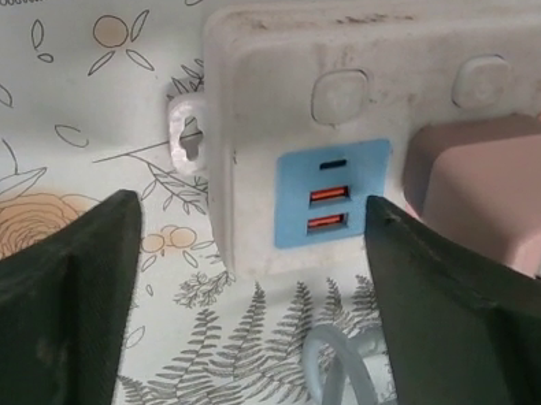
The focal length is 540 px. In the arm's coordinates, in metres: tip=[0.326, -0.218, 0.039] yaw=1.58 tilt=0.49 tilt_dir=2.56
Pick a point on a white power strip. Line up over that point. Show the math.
White power strip: at (308, 77)
Where the gripper would land: (251, 203)
Gap right in the image ≈ 0.014 m
Gap up in the image ≈ 0.037 m
Image right, in the arm's axes = (cos(yaw), sin(yaw)) = (cos(1.58), sin(1.58)) = (-0.009, 1.000)
Image up, in the arm's axes = (-sin(yaw), cos(yaw)) = (-1.000, -0.009)
Move = gap right × image right + gap up × image up = 0.014 × (-0.009, 1.000) + 0.037 × (-1.000, -0.009) = (-0.037, 0.014) m
Target = tip + move = (0.326, -0.218) + (-0.037, 0.014) = (0.289, -0.204) m
Length of the move = √((-0.037)² + 0.014²) = 0.040 m
Already lined up (within 0.02 m)? 0.040 ≥ 0.02, so no
